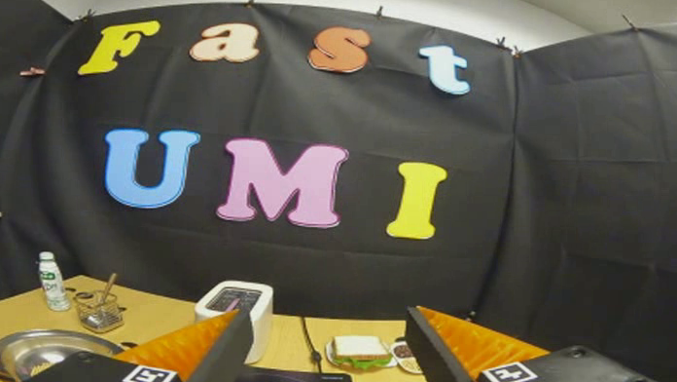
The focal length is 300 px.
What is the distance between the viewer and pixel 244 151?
77.2cm

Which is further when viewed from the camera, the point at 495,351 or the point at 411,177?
the point at 411,177

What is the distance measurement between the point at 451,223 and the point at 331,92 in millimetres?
562

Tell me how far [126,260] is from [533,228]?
51.03 inches

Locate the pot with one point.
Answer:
[45,349]

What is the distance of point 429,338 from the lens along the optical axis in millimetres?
101

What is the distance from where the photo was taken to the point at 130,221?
2.412 ft

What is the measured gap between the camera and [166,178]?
0.751 m

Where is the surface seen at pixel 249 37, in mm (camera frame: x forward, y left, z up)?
(772, 272, 558)

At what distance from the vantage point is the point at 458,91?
84.2 cm

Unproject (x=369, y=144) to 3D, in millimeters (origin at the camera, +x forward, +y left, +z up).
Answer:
(811, -85, 146)

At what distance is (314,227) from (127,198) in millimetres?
598

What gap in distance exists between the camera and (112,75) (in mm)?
710

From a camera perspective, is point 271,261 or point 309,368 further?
point 271,261

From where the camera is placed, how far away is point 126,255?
73.3cm

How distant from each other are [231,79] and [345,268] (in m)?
0.708

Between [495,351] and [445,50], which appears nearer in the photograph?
[495,351]

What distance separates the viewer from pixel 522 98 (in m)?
0.826
